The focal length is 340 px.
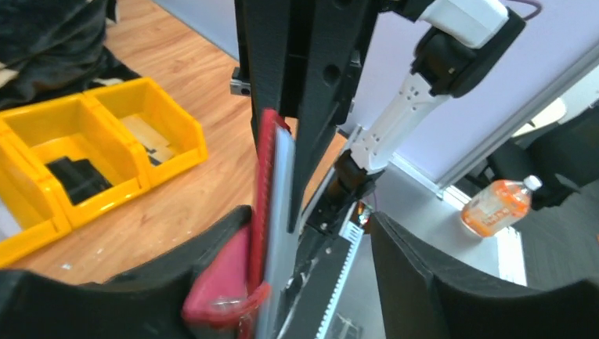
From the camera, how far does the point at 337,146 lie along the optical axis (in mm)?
862

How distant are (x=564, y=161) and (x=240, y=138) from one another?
242.4cm

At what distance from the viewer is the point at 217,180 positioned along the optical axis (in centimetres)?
64.2

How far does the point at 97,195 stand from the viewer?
486mm

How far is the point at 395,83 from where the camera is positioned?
0.857 metres

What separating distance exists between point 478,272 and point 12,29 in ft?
1.976

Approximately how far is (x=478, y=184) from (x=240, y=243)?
281.1 centimetres

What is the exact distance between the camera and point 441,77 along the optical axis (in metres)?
0.467

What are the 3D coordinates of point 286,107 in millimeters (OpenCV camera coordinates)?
(-6, -30, 165)

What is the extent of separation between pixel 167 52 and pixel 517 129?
851mm

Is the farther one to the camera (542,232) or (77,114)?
(542,232)

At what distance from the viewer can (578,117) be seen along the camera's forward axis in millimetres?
2387

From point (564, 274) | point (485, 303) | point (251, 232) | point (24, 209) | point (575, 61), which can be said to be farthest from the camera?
point (564, 274)

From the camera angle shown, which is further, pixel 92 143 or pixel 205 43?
pixel 205 43

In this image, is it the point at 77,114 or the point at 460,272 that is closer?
the point at 460,272

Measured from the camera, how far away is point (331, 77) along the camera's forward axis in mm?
159

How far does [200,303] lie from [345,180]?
1.892 ft

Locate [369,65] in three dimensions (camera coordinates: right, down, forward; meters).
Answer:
(0.181, -0.266, 0.856)

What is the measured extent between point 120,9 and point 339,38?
0.894m

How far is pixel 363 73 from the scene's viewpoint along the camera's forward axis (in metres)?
0.876

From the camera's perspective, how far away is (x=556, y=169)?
219.6cm

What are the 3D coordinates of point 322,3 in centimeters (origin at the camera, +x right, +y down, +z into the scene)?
(1.0, -6.9, 14.0)

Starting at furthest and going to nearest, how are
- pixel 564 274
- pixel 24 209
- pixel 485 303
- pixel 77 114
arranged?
pixel 564 274 → pixel 77 114 → pixel 24 209 → pixel 485 303
